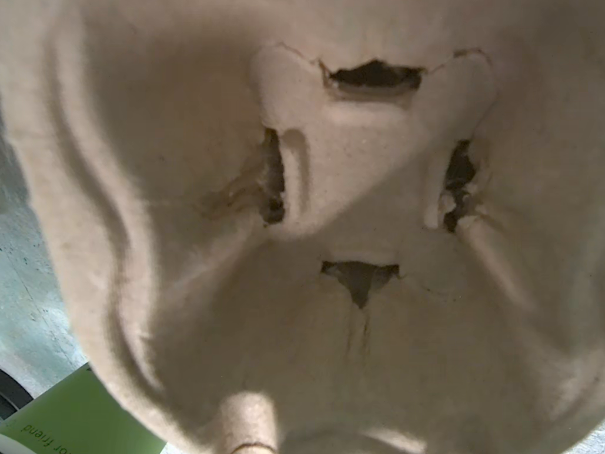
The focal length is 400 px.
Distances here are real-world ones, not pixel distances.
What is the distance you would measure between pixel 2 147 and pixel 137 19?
0.268 m

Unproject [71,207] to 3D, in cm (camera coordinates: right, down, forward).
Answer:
(-3.5, -0.2, 6.6)

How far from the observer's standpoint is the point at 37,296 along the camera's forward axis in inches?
13.43

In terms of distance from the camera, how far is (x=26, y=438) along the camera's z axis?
204 mm

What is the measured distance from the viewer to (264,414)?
8.6 centimetres

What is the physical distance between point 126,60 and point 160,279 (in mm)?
33

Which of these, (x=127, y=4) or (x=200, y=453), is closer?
(x=127, y=4)

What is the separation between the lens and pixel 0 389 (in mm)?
442

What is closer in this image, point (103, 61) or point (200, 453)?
point (103, 61)

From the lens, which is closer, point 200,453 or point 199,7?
point 199,7

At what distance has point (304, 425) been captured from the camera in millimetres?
82

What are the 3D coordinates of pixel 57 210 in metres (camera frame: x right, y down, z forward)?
(-0.037, -0.002, 0.067)

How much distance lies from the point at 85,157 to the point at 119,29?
0.018 meters

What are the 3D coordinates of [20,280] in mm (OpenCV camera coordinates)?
(-220, 41, 341)

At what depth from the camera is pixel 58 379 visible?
402 millimetres

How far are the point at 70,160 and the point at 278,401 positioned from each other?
2.26 inches

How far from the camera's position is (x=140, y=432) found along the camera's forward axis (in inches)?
9.09

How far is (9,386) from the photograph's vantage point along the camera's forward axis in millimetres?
446

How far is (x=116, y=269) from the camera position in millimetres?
72

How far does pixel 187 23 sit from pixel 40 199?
1.31 inches
